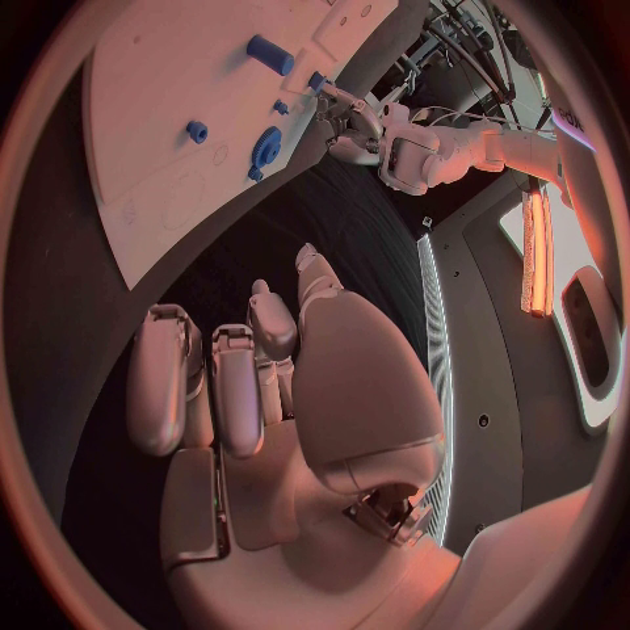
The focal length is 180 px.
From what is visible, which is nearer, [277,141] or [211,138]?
[211,138]

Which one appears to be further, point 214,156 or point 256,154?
point 256,154

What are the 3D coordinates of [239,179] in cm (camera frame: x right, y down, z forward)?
(-11.2, -17.3, 23.8)

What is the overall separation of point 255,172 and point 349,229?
3.806 feet

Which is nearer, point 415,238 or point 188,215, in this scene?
point 188,215

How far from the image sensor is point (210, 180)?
177 millimetres

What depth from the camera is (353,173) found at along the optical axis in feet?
6.004

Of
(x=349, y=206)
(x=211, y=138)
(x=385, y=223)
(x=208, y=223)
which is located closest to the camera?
(x=211, y=138)

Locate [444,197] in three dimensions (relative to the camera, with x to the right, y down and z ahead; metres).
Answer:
(2.164, -1.524, 2.136)

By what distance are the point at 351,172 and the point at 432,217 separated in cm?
174.2

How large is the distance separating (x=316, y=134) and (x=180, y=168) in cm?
45.8

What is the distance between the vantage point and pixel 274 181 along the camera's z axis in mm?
419

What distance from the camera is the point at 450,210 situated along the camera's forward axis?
2205 millimetres

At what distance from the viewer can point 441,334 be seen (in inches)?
62.39

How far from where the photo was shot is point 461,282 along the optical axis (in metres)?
1.613

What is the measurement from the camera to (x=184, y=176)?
0.132 metres

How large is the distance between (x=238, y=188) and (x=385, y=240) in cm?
175.9

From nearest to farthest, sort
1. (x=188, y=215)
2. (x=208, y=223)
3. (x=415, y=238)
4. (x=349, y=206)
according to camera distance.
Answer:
(x=188, y=215), (x=208, y=223), (x=349, y=206), (x=415, y=238)

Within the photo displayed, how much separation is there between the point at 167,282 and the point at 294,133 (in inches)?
13.00

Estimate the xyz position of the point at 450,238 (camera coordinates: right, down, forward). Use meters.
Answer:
(2.085, -0.917, 2.048)

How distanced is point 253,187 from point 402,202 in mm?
3003

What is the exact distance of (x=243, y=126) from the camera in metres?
0.157

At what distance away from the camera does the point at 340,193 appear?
139.3 centimetres
